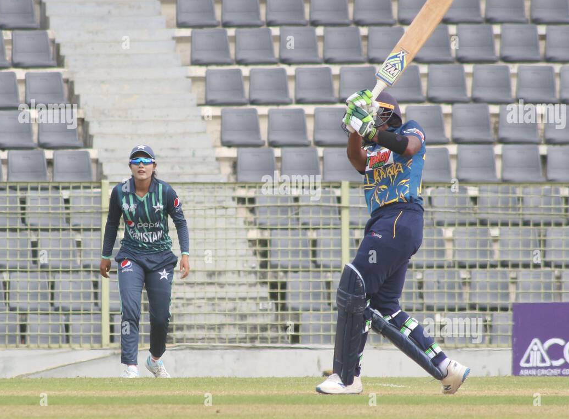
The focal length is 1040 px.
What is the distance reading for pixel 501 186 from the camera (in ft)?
39.0

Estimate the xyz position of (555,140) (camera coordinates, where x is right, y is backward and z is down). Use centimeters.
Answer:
(397, -1530, -101)

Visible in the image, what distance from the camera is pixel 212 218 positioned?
1228cm

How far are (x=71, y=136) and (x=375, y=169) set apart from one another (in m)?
8.76

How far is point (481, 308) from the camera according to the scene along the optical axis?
38.3 feet

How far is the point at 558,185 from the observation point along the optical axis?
37.4 ft

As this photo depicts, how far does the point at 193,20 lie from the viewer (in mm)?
16546

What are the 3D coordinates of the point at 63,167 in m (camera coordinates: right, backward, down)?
(-3.01, -14.20, -0.57)

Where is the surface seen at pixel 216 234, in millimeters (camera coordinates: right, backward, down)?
(-764, -11770, 278)

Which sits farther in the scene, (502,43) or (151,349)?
(502,43)

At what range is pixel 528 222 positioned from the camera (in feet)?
38.4

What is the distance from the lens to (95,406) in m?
6.15

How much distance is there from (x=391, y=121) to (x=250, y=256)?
507cm

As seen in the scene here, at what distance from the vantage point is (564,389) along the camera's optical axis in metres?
7.89

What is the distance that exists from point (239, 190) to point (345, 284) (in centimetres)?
500

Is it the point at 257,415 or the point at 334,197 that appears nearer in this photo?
the point at 257,415

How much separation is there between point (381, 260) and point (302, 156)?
25.6 feet

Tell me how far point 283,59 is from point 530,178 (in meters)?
4.14

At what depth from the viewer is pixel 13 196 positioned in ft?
38.3

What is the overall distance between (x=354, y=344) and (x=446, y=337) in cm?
503

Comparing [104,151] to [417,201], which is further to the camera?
[104,151]

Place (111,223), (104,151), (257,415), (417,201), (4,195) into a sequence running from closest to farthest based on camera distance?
(257,415) < (417,201) < (111,223) < (4,195) < (104,151)

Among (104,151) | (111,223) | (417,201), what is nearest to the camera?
(417,201)
